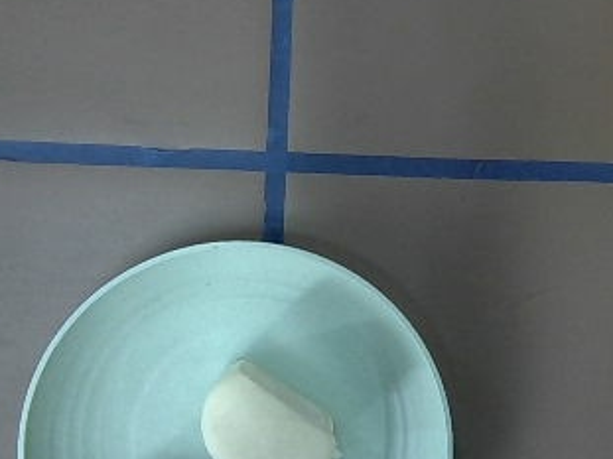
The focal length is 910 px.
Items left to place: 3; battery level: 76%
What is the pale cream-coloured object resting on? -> It is resting on the light green plate.
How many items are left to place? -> 3 items
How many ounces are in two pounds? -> 32 ounces
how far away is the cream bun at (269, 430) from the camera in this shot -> 42.3 centimetres
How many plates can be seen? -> There is one plate.
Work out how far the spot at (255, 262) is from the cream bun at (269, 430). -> 7.8 centimetres
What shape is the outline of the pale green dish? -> Round
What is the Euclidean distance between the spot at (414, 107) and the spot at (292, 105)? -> 6.0 centimetres
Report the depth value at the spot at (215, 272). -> 44.9 centimetres
